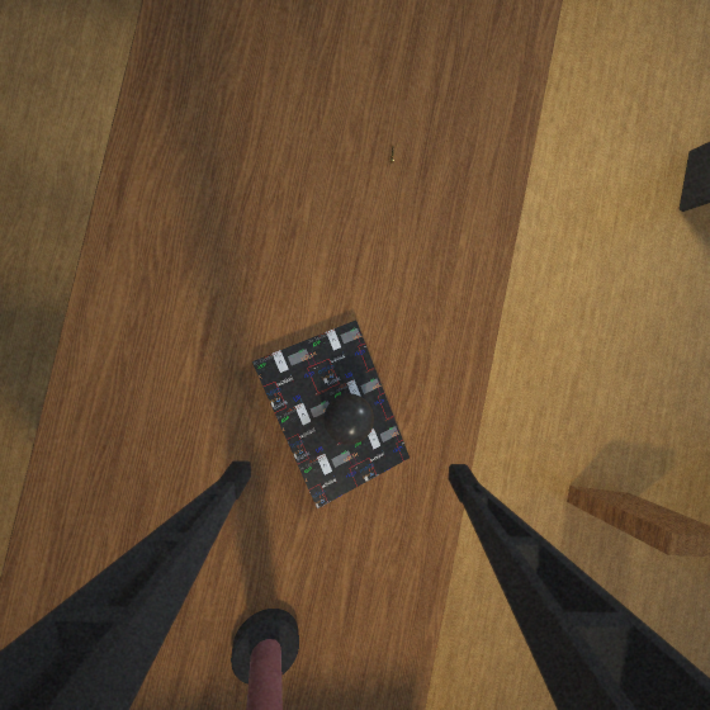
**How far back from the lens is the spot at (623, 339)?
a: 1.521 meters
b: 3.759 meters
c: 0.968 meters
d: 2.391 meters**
a

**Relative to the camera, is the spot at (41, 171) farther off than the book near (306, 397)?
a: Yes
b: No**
a

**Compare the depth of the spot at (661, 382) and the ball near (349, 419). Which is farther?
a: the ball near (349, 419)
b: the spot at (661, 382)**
b

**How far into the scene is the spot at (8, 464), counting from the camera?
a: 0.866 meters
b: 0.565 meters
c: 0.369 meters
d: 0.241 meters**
a

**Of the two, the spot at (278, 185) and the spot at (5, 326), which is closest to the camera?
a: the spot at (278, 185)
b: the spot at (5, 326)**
a

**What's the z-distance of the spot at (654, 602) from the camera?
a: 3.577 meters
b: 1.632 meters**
b

